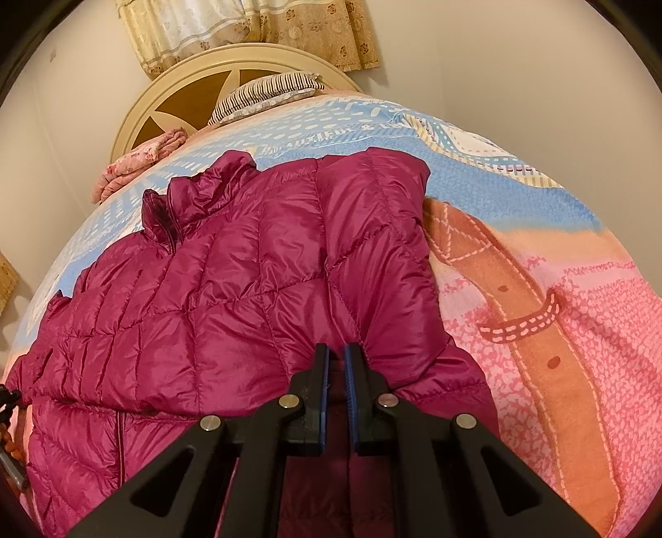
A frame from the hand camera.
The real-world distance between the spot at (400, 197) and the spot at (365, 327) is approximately 3in.
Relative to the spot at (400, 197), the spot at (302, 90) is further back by 32in.
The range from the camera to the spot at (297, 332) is 5in.
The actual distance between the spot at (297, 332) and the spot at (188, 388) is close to 3in.
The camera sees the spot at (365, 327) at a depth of 4in.
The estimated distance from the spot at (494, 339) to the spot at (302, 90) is 51in.
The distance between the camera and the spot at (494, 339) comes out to 4in.
